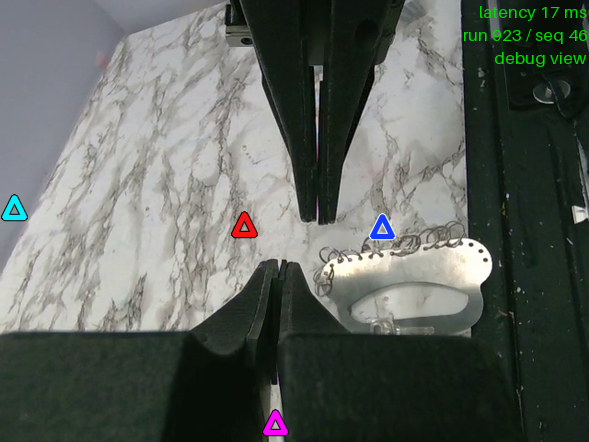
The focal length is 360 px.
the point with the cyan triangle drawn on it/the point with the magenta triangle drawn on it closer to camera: The point with the magenta triangle drawn on it.
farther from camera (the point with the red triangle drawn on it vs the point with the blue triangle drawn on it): The point with the red triangle drawn on it.
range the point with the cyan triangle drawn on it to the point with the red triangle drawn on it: 0.480 m.
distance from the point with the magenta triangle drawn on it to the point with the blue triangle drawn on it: 0.310 m.
